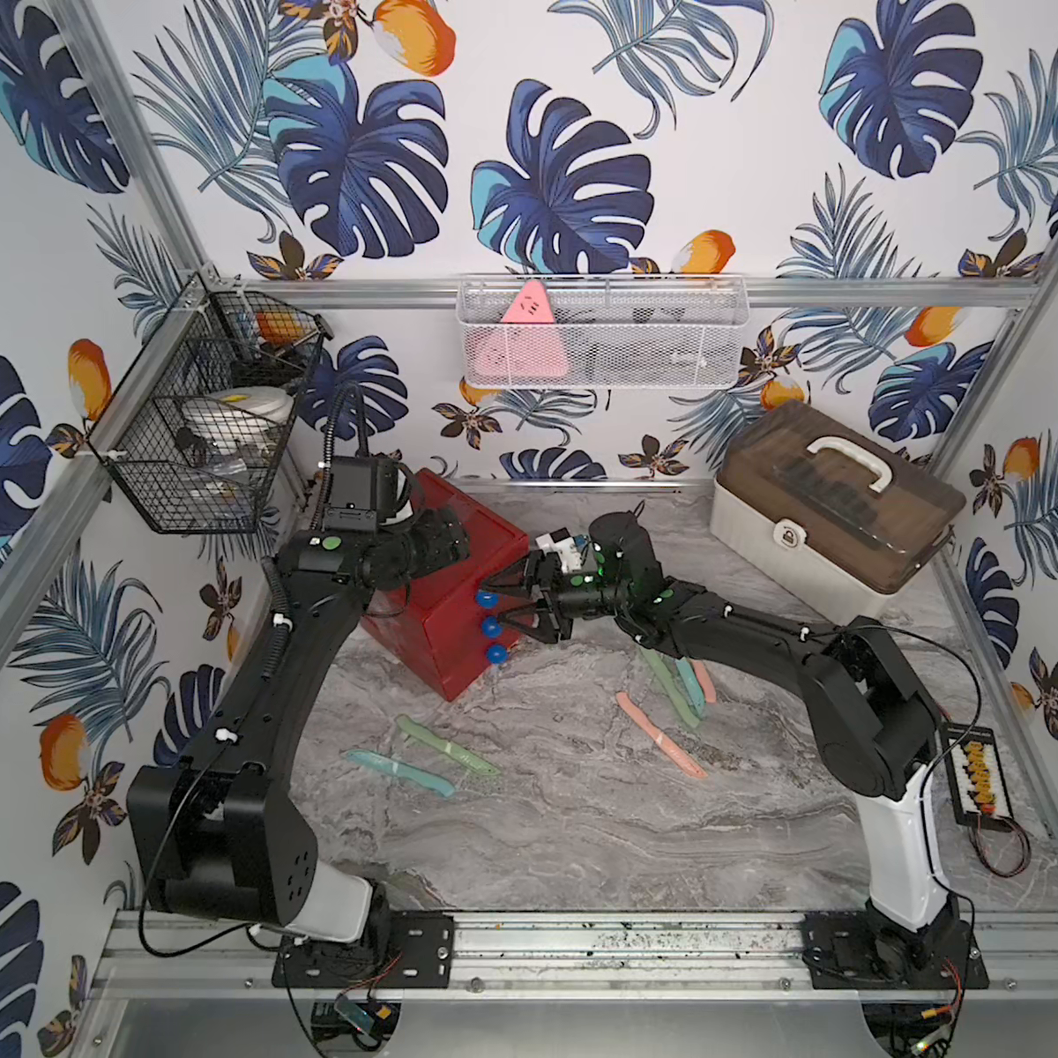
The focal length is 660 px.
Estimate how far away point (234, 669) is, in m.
1.051
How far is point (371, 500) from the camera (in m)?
0.627
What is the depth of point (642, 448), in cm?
122.1
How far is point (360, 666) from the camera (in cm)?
100.4
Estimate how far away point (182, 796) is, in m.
0.416
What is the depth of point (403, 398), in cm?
113.6
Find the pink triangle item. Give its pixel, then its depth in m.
(526, 351), 0.894 m
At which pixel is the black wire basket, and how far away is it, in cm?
(196, 438), 84.2 cm
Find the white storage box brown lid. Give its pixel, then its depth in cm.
(801, 484), 94.6 cm
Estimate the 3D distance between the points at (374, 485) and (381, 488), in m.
0.013
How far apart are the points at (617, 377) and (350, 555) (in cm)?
50.0
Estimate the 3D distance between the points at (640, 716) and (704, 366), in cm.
50.3
